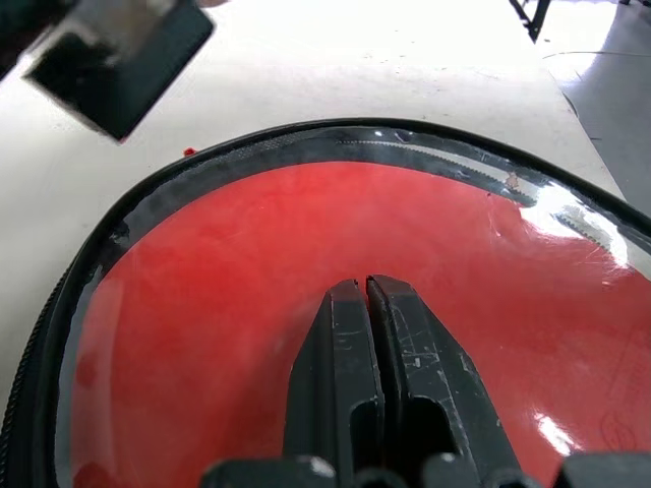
Input: Depth check: which is nearer the camera, point (32, 348) or point (569, 218)?
Output: point (32, 348)
Input: Point (259, 173) or point (174, 377), farther from camera?
Output: point (259, 173)
Input: From this vantage point, how far off is point (210, 126)?
Output: 0.205 m
Input: How far is point (350, 375) from me, looking through this camera?
Output: 0.064 m
Input: Where along the depth axis is point (259, 175), counting from the camera?
Output: 0.146 m
Input: Judging from the image, how far is point (350, 375) from point (259, 175)?
Output: 0.099 m
